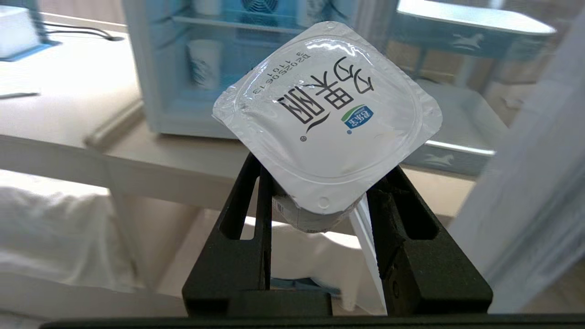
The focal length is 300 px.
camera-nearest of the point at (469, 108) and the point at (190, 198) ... the point at (190, 198)
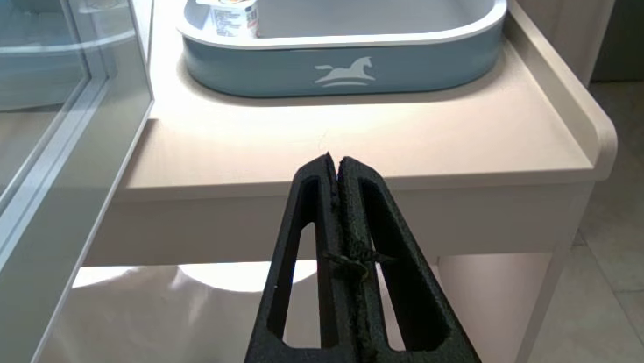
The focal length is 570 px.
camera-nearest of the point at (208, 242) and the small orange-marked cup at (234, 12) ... the point at (208, 242)
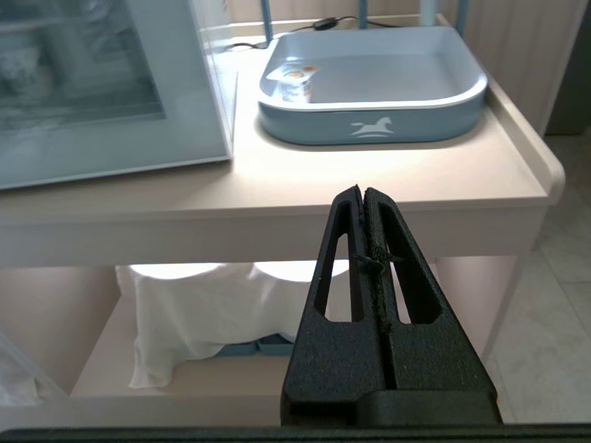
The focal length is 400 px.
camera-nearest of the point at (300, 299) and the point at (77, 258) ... the point at (77, 258)
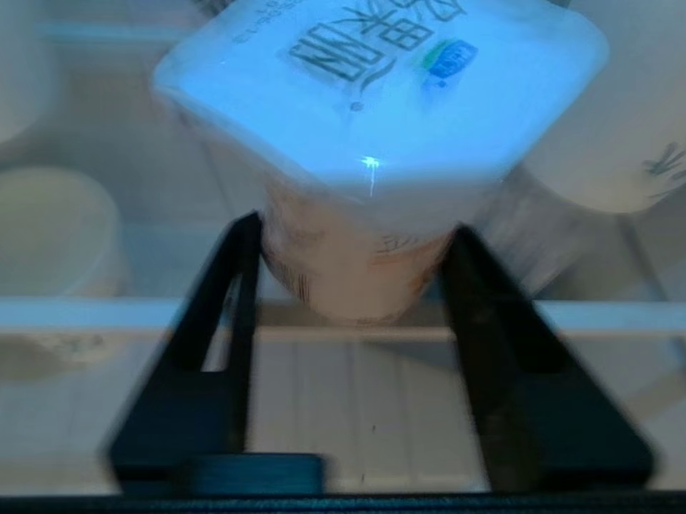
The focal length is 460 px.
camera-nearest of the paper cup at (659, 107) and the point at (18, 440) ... the paper cup at (659, 107)
